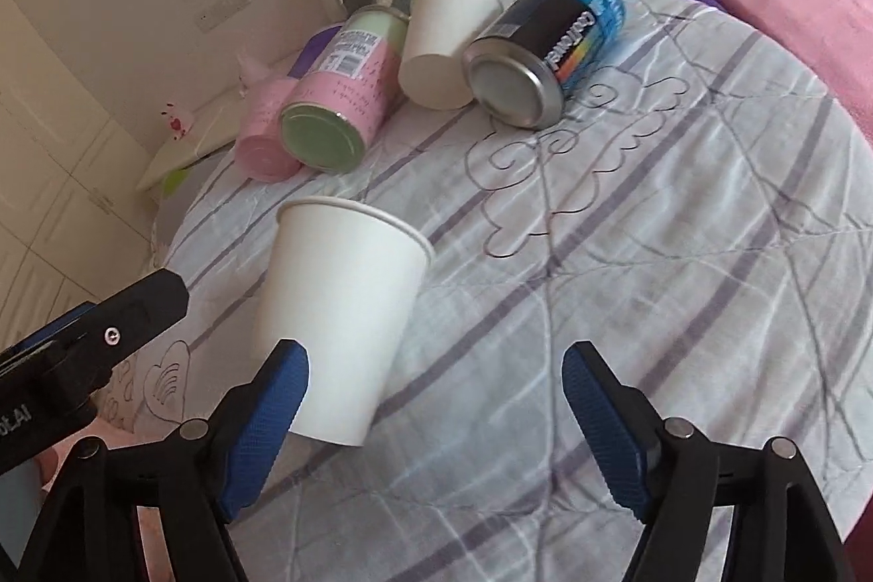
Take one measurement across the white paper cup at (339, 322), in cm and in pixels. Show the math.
Physical size ≈ 6.0 cm
Endpoints: (261, 293), (398, 344)
Apparent size = √((398 - 261)² + (344 - 293)²) = 146 px
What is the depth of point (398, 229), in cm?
15.9
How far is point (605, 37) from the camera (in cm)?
20.9
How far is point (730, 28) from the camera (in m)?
0.205
